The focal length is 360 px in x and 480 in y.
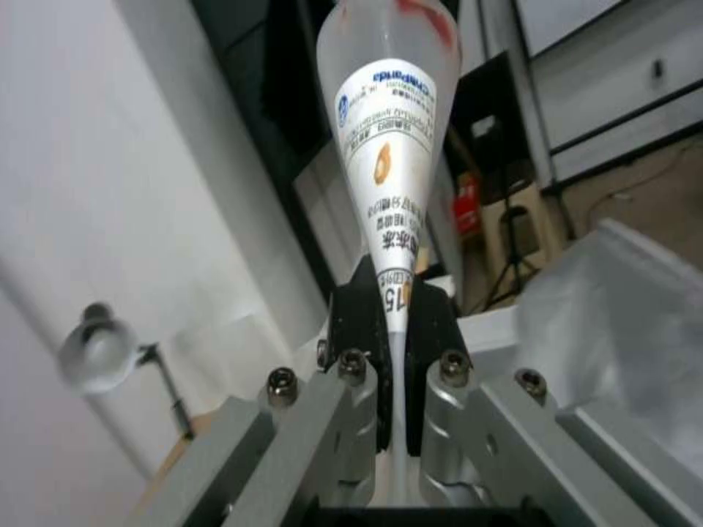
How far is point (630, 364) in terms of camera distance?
0.32 meters

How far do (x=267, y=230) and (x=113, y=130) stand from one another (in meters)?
0.39

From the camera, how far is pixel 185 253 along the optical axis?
35.55 inches

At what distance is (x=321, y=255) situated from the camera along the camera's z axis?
97.4 cm

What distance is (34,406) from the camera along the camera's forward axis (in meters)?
1.14

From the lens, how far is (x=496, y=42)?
7.214 feet

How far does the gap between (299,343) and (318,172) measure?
0.40 meters

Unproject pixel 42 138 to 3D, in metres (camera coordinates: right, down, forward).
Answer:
(-0.789, -0.239, 0.893)

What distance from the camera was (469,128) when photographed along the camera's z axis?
8.217 ft

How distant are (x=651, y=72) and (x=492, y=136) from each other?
91.8 centimetres

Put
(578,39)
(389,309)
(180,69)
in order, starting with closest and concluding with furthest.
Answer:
(389,309)
(180,69)
(578,39)

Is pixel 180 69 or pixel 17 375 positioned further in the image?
pixel 17 375

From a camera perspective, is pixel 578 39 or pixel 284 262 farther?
pixel 578 39

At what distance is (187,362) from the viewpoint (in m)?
1.07

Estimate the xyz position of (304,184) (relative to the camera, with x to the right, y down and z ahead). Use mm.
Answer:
(-137, -170, 1021)

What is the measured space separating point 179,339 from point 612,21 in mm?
2590

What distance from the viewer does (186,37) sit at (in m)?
0.83

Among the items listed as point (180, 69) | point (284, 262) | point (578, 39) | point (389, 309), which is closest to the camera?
point (389, 309)

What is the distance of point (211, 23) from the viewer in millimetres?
704

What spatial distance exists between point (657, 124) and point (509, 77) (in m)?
0.92

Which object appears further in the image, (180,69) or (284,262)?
(284,262)

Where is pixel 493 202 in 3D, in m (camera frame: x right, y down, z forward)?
(0.796, -0.260, 1.999)

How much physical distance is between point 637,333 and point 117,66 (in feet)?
3.12
